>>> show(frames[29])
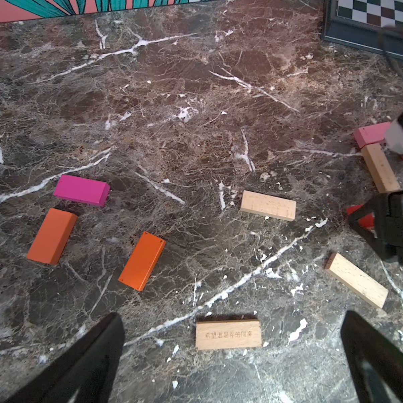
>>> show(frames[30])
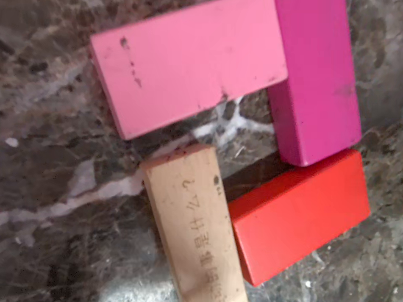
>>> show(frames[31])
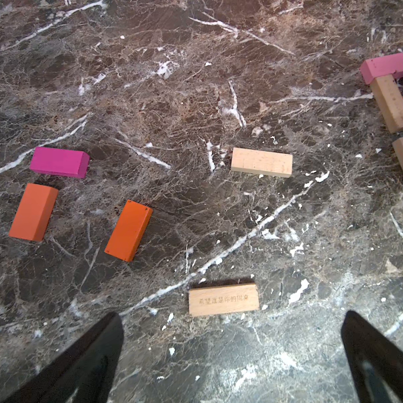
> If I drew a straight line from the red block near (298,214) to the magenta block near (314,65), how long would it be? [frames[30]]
5.2 centimetres.
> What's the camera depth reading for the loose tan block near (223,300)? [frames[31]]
24.1 centimetres.
